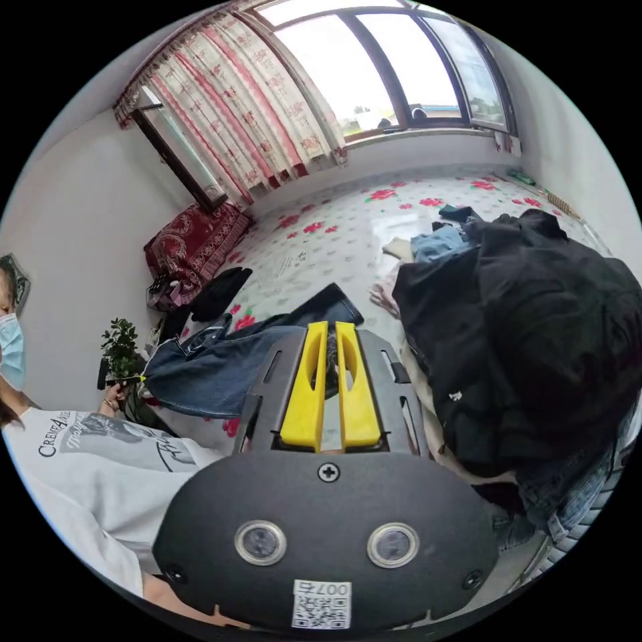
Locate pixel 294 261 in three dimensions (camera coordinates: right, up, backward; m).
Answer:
(-0.144, 0.407, -1.103)

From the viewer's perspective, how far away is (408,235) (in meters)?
0.821

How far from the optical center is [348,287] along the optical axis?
2.547 ft

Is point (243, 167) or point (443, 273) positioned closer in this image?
point (443, 273)

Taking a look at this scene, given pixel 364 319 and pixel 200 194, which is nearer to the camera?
pixel 364 319

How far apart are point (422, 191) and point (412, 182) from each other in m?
0.272

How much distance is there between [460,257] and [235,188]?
231.5cm

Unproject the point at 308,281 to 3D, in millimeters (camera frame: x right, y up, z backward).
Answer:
(-48, 233, -924)

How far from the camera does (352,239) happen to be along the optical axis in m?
0.996

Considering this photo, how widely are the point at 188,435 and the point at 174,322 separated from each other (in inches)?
40.12

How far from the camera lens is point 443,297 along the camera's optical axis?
0.396 metres

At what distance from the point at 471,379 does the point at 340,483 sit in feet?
1.098

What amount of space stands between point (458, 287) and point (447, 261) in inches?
2.93

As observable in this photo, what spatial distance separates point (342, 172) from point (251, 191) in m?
1.029

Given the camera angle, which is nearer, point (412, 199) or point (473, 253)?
point (473, 253)

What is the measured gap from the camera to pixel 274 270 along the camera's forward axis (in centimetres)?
114.1

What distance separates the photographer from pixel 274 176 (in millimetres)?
1552

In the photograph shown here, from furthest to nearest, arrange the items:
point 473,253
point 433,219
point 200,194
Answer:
1. point 200,194
2. point 433,219
3. point 473,253

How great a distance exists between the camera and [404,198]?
42.39 inches

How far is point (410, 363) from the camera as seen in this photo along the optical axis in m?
0.451

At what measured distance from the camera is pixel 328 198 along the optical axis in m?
1.551

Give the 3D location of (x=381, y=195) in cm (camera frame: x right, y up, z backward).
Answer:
(50.0, 104.0, -122.0)

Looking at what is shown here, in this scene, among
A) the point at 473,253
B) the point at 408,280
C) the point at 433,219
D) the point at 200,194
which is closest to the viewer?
the point at 473,253
